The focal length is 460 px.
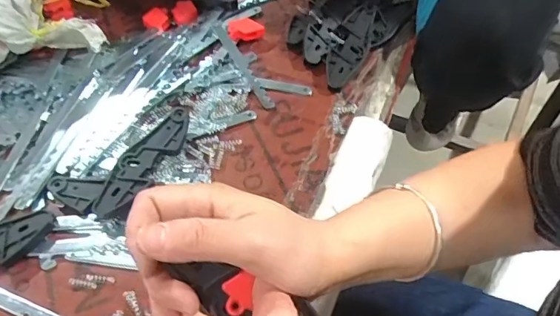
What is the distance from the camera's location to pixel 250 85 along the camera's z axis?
1.644 feet

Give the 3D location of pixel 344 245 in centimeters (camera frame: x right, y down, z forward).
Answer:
(3.7, 5.1, 26.4)

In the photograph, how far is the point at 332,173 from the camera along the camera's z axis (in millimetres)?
431

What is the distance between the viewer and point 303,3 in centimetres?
58.8

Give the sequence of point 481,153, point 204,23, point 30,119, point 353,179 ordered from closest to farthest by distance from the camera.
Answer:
1. point 481,153
2. point 353,179
3. point 30,119
4. point 204,23

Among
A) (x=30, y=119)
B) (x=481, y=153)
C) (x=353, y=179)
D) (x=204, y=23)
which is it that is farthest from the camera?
(x=204, y=23)

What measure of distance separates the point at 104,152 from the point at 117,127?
2.9 cm

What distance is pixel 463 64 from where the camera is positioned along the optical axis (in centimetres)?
50.0

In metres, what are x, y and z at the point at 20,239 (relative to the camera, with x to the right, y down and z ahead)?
(-0.219, 0.069, 0.387)

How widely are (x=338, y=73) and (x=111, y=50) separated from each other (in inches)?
10.40

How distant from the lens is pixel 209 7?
57.6 cm

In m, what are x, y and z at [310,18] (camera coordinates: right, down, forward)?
(0.037, -0.167, 0.550)

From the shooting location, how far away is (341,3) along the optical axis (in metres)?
0.569

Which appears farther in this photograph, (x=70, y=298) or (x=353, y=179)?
(x=353, y=179)

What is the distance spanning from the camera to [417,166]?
1.288 metres

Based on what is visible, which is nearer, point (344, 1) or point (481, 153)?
point (481, 153)

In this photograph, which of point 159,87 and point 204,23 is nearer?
point 159,87

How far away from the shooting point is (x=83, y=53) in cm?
52.4

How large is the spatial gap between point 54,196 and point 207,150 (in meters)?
0.145

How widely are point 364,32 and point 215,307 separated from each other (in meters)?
0.384

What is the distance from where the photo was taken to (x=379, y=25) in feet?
1.785

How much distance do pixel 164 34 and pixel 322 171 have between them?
25.2 cm

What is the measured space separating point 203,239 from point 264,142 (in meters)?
0.244
